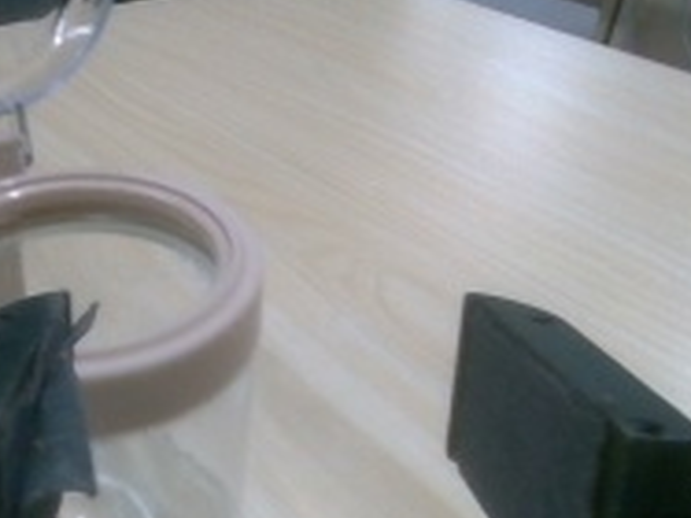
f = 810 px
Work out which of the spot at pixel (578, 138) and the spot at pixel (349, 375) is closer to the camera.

The spot at pixel (349, 375).

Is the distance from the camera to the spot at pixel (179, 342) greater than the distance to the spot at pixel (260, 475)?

No.

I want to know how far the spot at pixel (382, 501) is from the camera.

Around 23.8 cm.

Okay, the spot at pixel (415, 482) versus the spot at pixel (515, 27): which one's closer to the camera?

The spot at pixel (415, 482).

